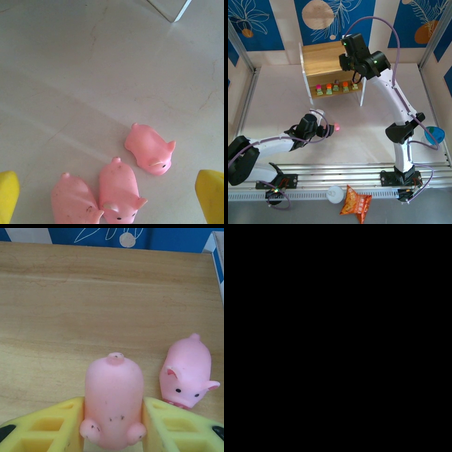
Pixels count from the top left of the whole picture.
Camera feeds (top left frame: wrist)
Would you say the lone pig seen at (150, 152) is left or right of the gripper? right
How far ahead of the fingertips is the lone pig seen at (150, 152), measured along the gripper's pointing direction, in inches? 2.0 inches
